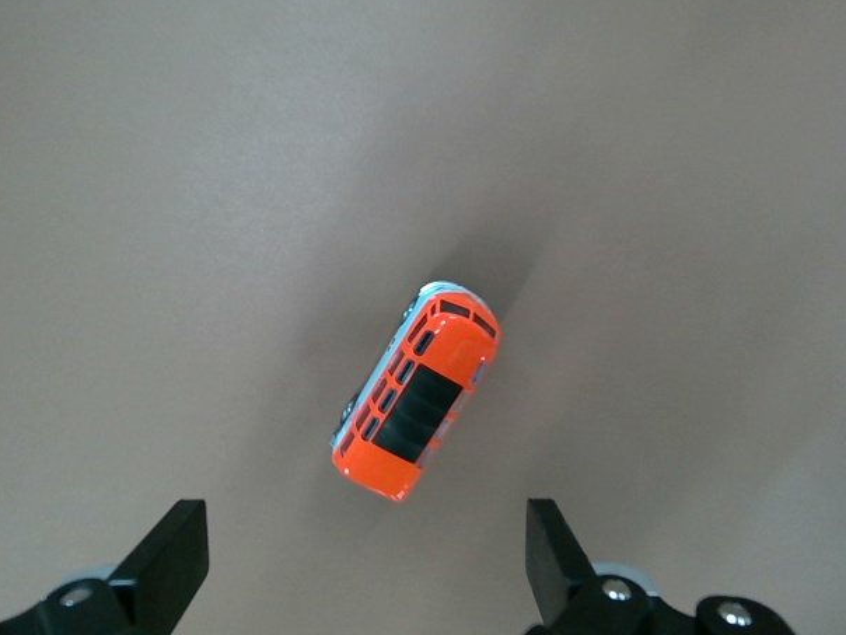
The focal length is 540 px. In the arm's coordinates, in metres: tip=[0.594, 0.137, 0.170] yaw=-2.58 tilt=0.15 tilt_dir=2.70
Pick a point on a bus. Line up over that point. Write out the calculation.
Bus: pixel (416, 394)
Spot straight below the gripper: (362, 346)
Gap right in the picture ≈ 0.027 m
Gap up in the picture ≈ -0.011 m
Picture right, in the arm's axes = (cos(yaw), sin(yaw)) = (cos(-2.58), sin(-2.58)) = (-0.846, -0.533)
Picture up, in the arm's axes = (-sin(yaw), cos(yaw)) = (0.533, -0.846)
Move = gap right × picture right + gap up × picture up = 0.027 × (-0.846, -0.533) + (-0.011) × (0.533, -0.846) = (-0.029, -0.005) m
Target = tip + move = (0.594, 0.137) + (-0.029, -0.005) = (0.565, 0.132) m
Length of the move = √((-0.029)² + (-0.005)²) = 0.029 m
Lined up before moving (within 0.02 m)? 0.029 ≥ 0.02, so no
